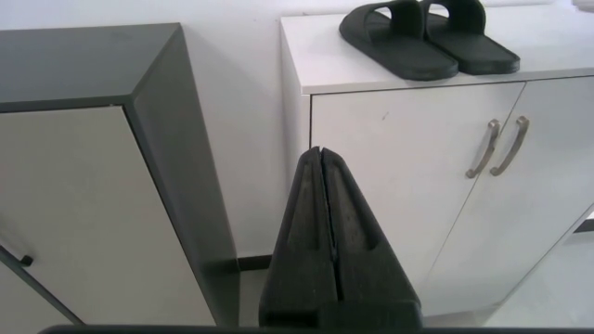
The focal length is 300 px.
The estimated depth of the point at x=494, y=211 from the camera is 442 mm.
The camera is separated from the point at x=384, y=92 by 291 mm.
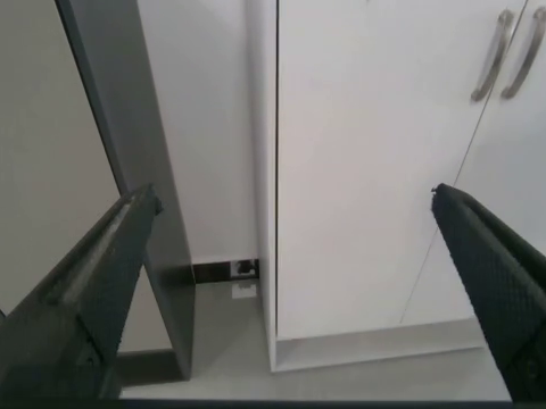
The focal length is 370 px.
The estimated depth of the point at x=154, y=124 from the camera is 542 mm.
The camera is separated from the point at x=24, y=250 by 437 mm.
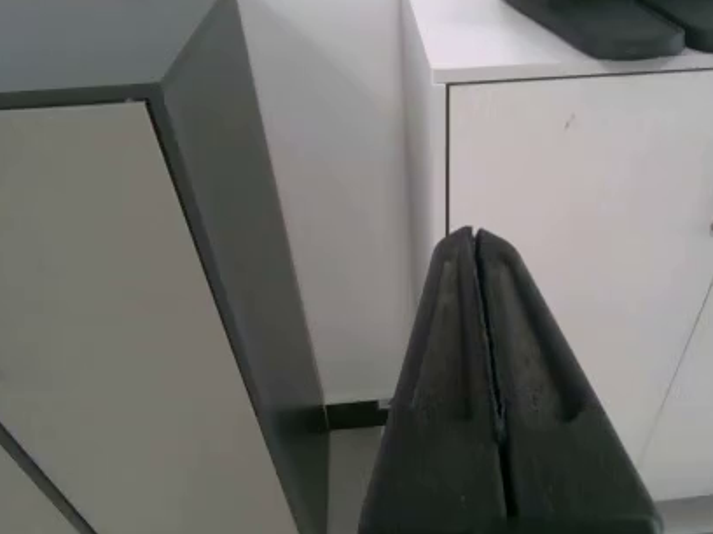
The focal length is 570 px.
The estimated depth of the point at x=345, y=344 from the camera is 811 mm.
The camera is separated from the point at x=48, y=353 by 473 mm.
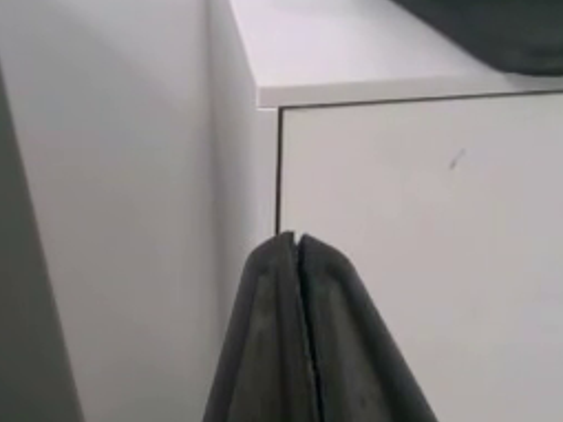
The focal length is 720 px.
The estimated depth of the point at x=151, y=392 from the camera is 706 mm.
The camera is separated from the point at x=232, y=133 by 396 mm.
